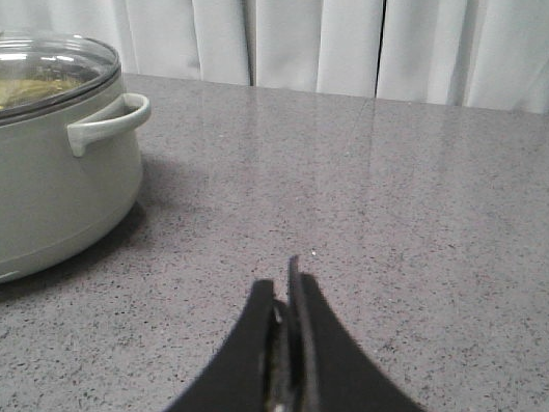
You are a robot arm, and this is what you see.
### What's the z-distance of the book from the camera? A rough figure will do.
Not in this picture.

### At which pixel can you see the pot, and how far away, in centimeters?
(31, 200), 36 cm

